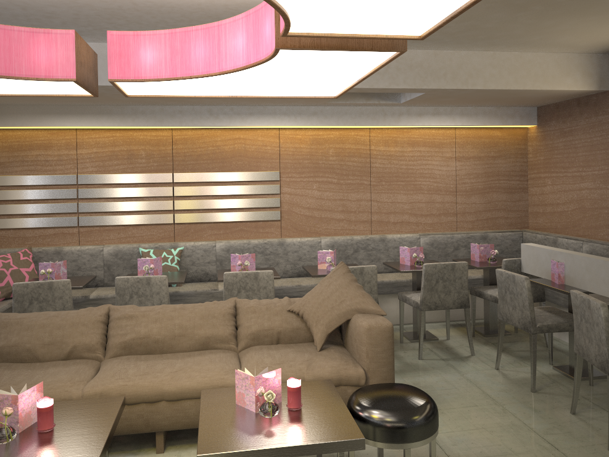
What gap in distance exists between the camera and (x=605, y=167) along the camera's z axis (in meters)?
4.84

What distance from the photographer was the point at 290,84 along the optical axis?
8.54 ft

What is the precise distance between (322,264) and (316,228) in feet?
3.07

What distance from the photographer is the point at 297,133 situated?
5594mm

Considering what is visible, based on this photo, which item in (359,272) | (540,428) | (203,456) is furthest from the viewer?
(359,272)

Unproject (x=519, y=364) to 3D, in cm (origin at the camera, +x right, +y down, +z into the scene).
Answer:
(164, 103, 424)

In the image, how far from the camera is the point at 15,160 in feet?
17.0

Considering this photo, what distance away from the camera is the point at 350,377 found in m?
3.10

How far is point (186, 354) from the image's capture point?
3379 millimetres

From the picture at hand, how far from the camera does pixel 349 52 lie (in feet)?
6.42

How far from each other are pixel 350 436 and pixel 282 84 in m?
1.59

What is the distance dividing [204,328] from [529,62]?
346cm

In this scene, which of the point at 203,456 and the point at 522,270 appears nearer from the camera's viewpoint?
the point at 203,456

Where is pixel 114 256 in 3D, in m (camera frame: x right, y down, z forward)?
(-1.81, 0.26, 5.24)

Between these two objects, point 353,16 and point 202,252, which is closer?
point 353,16

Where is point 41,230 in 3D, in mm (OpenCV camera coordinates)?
(-2533, 18, 5279)

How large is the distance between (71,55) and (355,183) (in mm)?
3741

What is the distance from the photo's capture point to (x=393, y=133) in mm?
5760

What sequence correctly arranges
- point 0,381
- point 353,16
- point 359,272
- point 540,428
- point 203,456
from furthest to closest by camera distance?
point 359,272
point 540,428
point 0,381
point 203,456
point 353,16

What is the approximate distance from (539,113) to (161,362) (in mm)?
4652

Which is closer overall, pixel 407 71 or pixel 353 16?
pixel 353 16

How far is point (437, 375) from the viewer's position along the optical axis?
4061mm

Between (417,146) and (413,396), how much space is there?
3.73 metres
